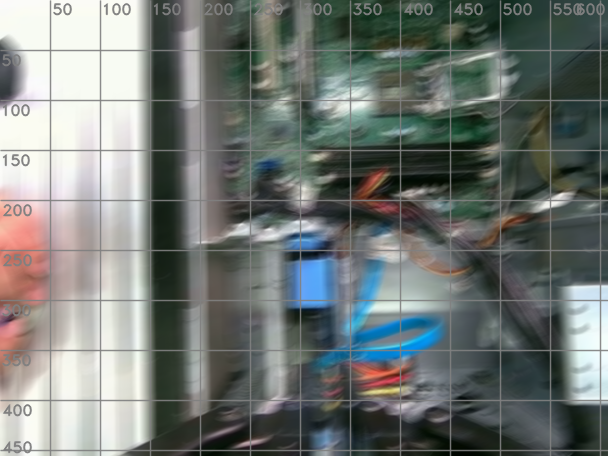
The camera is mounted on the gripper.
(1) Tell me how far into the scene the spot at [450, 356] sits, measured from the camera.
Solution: 35 cm
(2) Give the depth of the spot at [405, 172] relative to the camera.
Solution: 32 cm
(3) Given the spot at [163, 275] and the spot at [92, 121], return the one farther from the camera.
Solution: the spot at [92, 121]
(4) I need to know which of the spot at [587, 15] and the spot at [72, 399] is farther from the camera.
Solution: the spot at [72, 399]
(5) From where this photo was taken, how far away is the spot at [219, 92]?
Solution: 34 cm
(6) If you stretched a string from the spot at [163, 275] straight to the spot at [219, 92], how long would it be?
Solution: 20 cm
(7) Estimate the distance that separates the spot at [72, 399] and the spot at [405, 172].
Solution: 39 cm
